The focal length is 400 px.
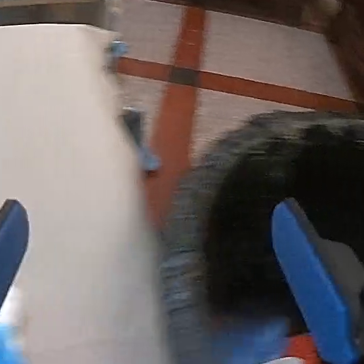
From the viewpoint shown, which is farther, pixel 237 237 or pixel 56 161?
pixel 237 237

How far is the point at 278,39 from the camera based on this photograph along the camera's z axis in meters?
1.73

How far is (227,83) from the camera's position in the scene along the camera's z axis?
139.4 cm

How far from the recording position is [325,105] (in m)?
1.39

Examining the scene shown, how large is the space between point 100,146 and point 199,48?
1.32 m

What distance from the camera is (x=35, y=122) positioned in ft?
1.10

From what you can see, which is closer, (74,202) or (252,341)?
(74,202)

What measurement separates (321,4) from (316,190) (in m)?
2.29

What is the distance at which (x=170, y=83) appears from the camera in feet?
4.40

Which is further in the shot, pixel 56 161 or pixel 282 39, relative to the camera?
pixel 282 39

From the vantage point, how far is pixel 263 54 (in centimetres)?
160.0

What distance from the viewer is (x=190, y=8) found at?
1.83m

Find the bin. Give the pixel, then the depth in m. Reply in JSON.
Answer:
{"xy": [189, 233], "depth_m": 0.240}

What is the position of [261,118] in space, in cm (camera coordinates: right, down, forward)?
(6.7, -5.2, 32.9)

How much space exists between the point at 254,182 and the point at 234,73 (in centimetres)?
119.7

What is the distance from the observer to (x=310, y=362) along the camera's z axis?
0.41 m

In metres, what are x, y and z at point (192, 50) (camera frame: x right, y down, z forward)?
(0.045, -0.514, 1.530)

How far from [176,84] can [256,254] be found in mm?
1012
